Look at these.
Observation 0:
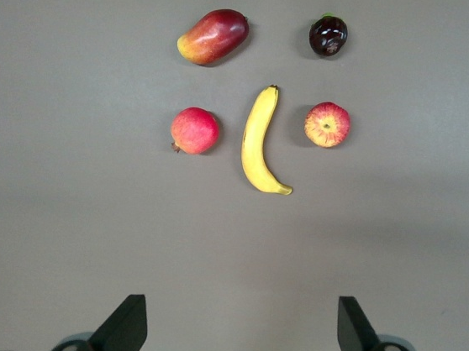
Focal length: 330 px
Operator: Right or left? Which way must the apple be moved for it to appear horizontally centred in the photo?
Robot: Left.
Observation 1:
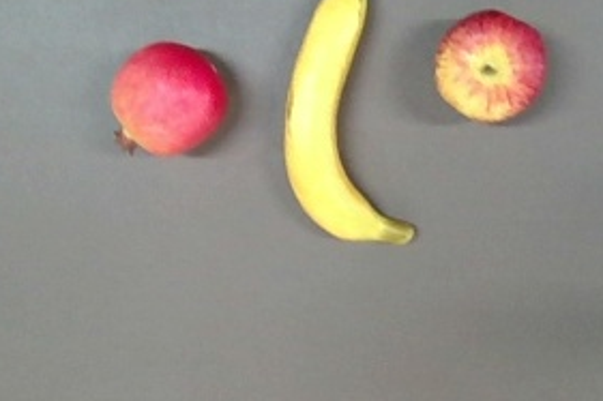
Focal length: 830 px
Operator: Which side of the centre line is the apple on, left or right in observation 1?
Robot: Right.
